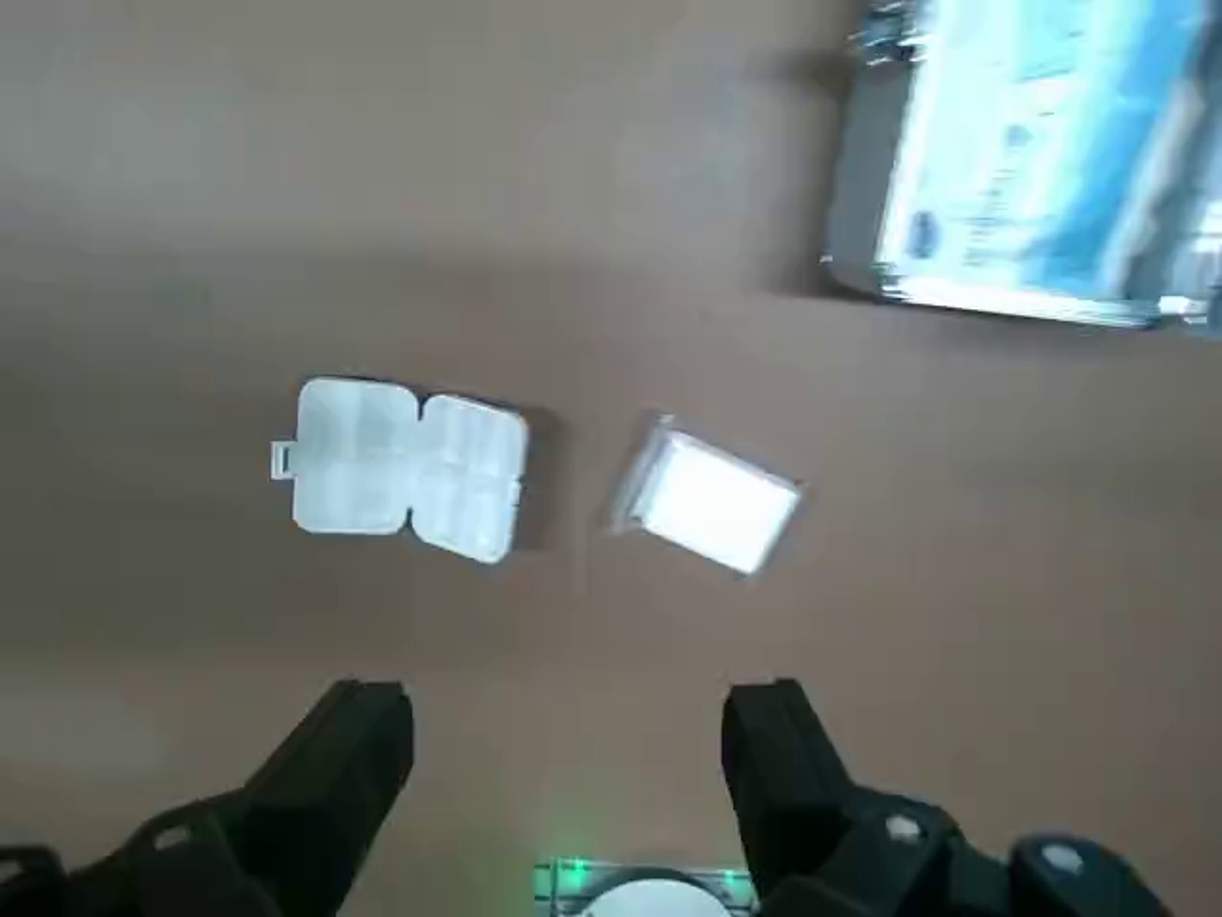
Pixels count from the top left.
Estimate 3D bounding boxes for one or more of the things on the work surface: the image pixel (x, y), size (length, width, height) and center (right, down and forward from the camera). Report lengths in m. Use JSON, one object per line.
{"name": "clear plastic container", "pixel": [365, 457], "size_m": [0.174, 0.112, 0.032], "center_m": [-0.149, 0.006, 0.526]}

